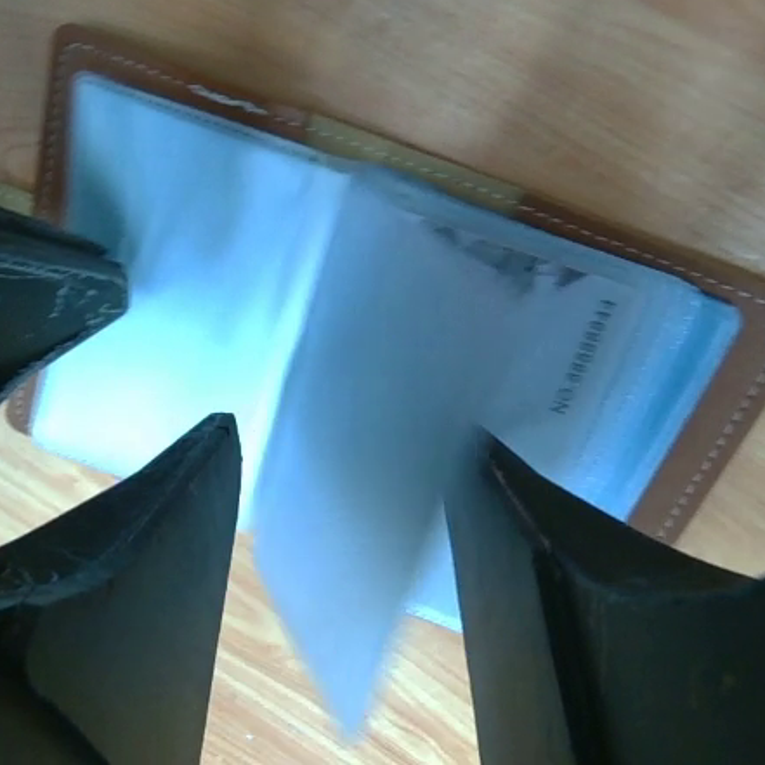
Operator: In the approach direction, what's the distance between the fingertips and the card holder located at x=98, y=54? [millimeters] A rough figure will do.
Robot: Approximately 65 millimeters.
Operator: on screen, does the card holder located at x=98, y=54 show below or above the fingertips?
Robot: Above.
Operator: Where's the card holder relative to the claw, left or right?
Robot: Left.
